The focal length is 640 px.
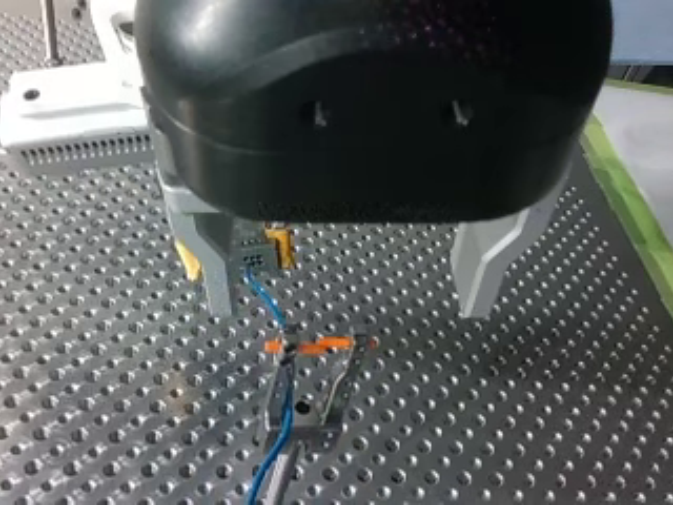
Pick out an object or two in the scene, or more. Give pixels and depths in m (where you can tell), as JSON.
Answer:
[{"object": "connector", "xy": [257, 251], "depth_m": 0.372}, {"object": "blue cable", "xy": [268, 299]}]

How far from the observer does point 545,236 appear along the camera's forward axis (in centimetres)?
57.7

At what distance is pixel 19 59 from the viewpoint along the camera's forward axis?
62.3 cm

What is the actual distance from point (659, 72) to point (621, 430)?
2.239 ft

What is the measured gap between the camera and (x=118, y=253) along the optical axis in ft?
1.487

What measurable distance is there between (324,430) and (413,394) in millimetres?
187

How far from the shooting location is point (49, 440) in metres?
0.339

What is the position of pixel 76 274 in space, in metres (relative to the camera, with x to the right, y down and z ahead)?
(-0.178, 0.015, 0.431)

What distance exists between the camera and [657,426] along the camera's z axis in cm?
43.8

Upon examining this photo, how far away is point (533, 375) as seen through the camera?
448mm

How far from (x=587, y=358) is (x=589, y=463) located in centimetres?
9.1

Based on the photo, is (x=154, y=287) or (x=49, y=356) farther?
(x=154, y=287)

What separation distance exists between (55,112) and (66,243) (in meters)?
0.258

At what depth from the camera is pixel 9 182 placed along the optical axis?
0.486m

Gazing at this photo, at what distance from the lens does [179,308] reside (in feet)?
1.400

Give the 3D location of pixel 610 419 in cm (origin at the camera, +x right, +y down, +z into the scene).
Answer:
(18.2, 11.1, 43.3)

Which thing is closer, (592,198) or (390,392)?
(390,392)

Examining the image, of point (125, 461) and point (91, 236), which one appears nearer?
point (125, 461)
